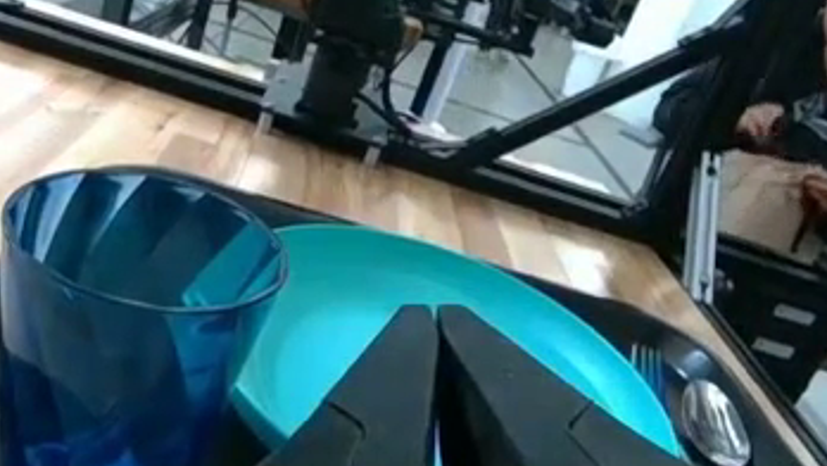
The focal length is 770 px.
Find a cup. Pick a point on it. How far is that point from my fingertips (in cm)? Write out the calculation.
Where the fingertips would meet: at (442, 343), depth ≈ 11.0 cm
Cup: at (141, 262), depth ≈ 29.2 cm
Forward = object depth − fingertip depth = 29.2 − 11.0 = 18.2 cm
Right of the fingertips ≈ -9.7 cm
Down from the fingertips ≈ 0.1 cm
Distance = √(forward² + right² + down²) = √(18.2² + (-9.7)² + 0.1²) = 20.6 cm
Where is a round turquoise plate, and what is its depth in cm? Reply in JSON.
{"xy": [362, 272], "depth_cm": 50.1}
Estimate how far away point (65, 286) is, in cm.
21.3
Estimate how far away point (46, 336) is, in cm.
22.2
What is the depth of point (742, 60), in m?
0.734
